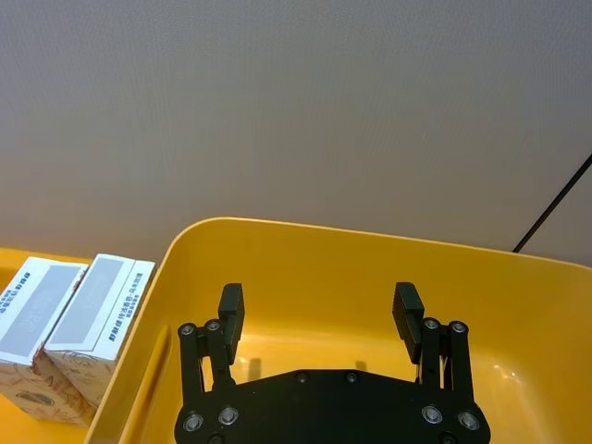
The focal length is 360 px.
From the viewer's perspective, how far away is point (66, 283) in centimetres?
20.1

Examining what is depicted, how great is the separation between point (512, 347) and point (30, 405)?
351mm

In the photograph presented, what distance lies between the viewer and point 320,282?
10.53 inches

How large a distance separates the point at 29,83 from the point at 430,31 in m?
0.20

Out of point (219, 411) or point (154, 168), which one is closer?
point (219, 411)

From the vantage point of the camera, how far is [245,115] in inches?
7.40

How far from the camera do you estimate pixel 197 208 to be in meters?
0.24

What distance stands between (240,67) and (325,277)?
15.4 cm

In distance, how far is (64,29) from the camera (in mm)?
163

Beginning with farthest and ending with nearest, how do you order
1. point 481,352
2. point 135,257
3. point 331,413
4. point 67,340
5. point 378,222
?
1. point 481,352
2. point 135,257
3. point 378,222
4. point 67,340
5. point 331,413

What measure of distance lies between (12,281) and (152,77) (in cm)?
13.6

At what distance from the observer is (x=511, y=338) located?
0.981 ft

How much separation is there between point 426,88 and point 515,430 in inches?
10.60

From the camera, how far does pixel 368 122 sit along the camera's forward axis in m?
0.19

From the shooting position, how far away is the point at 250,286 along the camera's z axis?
27.0 centimetres

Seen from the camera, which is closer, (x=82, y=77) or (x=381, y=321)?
(x=82, y=77)

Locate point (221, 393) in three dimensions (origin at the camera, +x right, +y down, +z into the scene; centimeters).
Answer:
(-2.5, 5.6, 11.7)

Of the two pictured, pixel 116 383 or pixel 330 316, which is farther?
pixel 330 316

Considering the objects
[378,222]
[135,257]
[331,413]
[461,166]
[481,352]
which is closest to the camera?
[331,413]

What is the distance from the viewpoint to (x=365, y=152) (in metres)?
0.20

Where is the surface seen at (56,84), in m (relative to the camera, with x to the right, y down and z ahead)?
(-0.122, -0.070, 0.182)

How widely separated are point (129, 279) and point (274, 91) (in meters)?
0.13

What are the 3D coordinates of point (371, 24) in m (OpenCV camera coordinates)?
(0.031, -0.084, 0.154)
